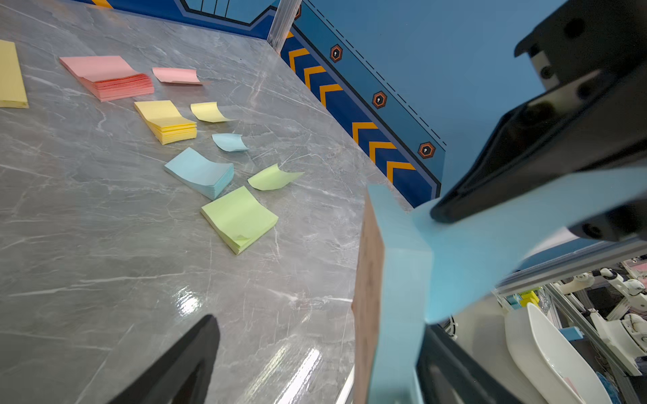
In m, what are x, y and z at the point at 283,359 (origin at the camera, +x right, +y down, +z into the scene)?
(-0.038, 0.177, 0.265)

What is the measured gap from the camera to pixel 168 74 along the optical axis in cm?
40.3

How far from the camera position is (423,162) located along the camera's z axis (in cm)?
67.2

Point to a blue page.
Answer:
(491, 258)

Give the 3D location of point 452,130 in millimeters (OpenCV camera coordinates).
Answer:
(364, -169, 603)

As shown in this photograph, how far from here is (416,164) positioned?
0.684 meters

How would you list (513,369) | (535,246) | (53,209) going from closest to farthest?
(535,246)
(53,209)
(513,369)

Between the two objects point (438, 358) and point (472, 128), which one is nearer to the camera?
point (438, 358)

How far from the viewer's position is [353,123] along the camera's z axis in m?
0.753

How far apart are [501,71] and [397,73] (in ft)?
0.773

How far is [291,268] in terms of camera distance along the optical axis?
1.098 feet

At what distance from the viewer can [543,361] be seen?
0.426 metres

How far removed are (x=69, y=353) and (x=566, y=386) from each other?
705 millimetres

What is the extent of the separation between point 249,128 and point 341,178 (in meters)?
0.227

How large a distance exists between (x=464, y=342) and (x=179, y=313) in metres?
0.518

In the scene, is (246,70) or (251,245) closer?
(251,245)

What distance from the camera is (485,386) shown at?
0.205 feet

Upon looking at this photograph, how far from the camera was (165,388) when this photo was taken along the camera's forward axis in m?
0.060
